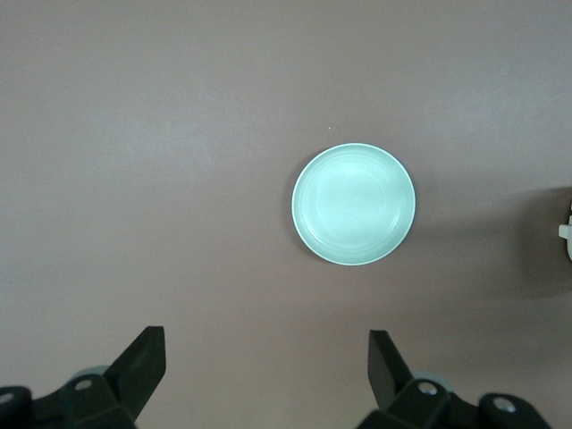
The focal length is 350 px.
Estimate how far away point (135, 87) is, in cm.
52.9
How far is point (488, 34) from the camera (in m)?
0.50
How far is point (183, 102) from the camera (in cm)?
52.9
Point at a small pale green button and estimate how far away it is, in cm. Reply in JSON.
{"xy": [354, 194], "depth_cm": 53.7}
